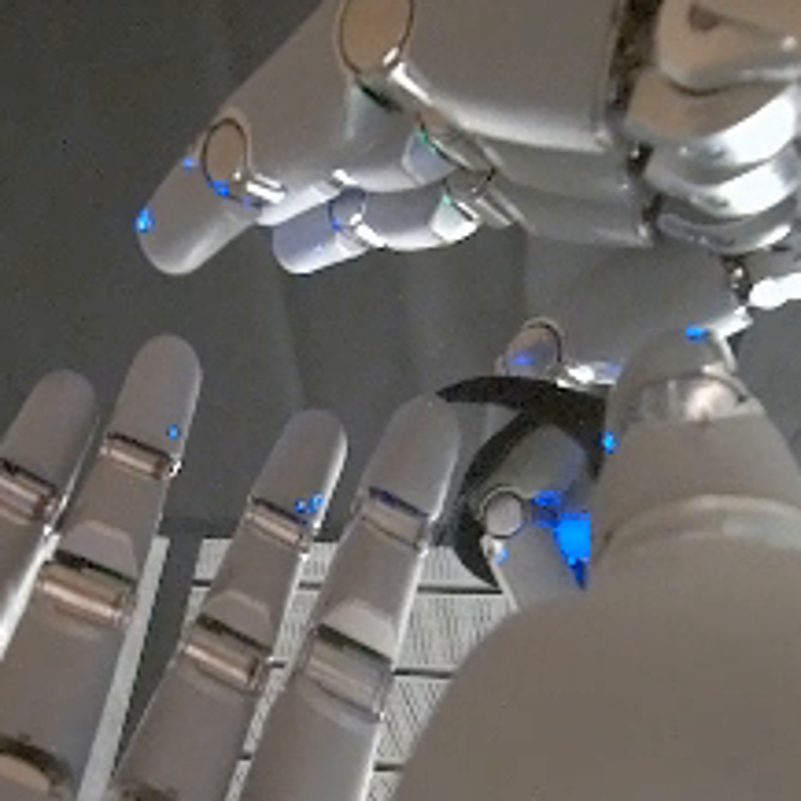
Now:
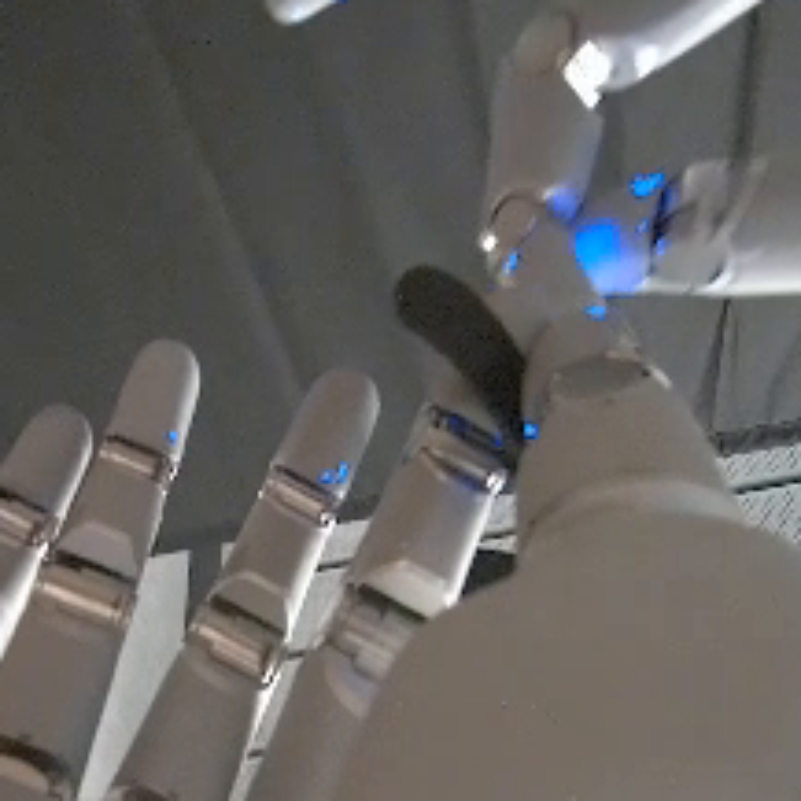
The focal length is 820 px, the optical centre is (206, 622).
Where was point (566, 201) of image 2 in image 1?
moved
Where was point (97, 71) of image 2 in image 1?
[164, 52]
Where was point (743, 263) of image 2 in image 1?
moved
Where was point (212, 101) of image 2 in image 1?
hidden
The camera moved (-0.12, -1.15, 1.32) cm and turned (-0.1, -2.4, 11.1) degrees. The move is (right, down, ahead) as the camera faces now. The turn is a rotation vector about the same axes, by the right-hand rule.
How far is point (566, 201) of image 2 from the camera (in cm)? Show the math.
In image 1: it moved, so can't triangulate
Estimated depth ≈ 16.1 cm
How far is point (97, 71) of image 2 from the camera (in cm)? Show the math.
In image 1: (164, 52)
Lens distortion: small, but non-square pixels can throw off triangulation
Estimated depth ≈ 59.0 cm
